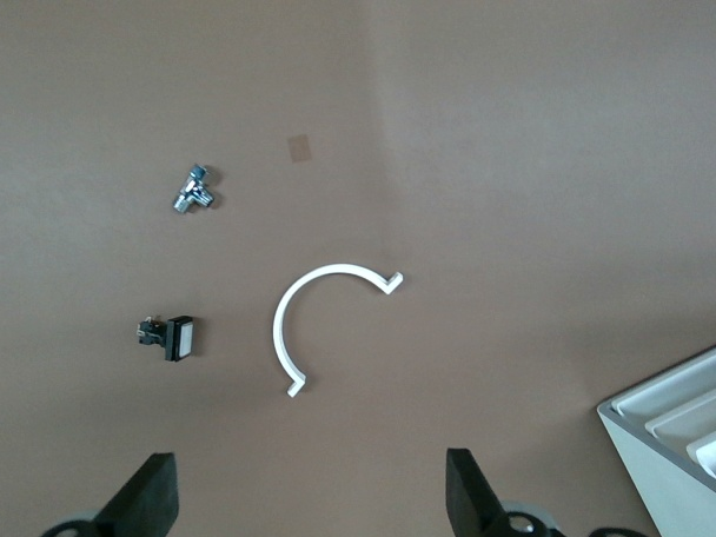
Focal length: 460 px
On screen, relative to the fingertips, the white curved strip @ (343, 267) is higher.
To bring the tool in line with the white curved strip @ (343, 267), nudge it right.
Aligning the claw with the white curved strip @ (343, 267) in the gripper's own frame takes 10mm to the right and 52mm up.
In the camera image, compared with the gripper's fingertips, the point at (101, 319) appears higher.
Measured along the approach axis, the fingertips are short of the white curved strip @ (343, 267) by 387mm.
